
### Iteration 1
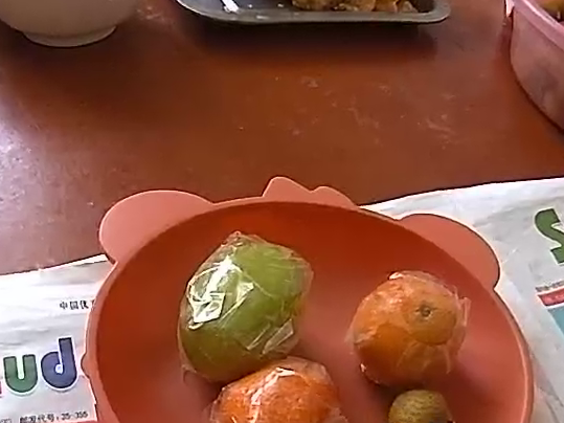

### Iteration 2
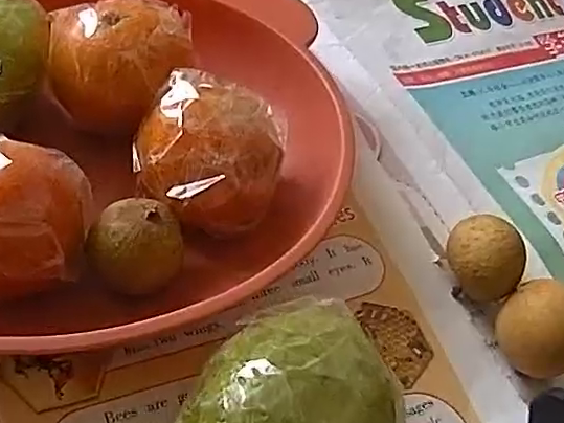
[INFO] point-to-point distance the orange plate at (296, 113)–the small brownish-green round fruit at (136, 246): 66 millimeters
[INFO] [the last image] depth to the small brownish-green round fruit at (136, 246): 146 millimeters
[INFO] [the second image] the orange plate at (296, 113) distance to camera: 178 millimeters
